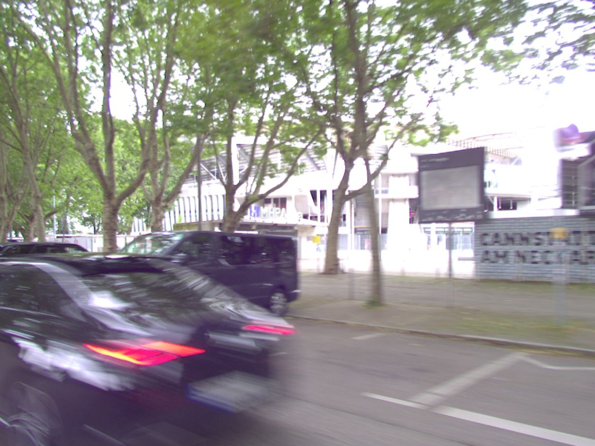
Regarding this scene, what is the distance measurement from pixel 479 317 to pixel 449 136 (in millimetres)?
18694

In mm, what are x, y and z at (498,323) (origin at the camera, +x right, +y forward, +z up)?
(4100, 9672, -1994)

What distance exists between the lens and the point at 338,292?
818 inches

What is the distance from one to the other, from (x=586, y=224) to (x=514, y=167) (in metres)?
9.13

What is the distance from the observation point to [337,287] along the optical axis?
1728 centimetres

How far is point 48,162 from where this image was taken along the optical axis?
145 feet

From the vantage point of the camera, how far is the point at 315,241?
41689mm

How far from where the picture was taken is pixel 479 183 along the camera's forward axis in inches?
727

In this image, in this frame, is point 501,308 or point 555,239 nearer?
point 501,308

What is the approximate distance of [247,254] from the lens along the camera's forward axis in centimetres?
340

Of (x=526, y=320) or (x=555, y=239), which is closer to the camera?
(x=526, y=320)

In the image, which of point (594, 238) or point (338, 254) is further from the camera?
point (338, 254)

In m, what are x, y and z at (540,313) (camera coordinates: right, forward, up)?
(5.26, 10.33, -1.92)

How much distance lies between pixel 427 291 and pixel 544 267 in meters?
5.11

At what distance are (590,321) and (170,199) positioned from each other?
83.2 ft

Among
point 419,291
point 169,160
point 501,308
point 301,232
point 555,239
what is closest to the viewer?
point 501,308

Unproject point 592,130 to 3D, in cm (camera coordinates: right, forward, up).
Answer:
(534, 877, 163)

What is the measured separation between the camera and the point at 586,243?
1506 cm

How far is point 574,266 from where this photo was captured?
16.8m

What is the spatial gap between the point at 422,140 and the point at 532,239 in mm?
12202

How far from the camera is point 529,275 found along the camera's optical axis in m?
17.7

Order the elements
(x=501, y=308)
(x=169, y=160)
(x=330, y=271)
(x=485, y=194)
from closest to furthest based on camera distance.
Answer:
(x=501, y=308) < (x=485, y=194) < (x=330, y=271) < (x=169, y=160)

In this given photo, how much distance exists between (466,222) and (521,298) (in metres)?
5.73
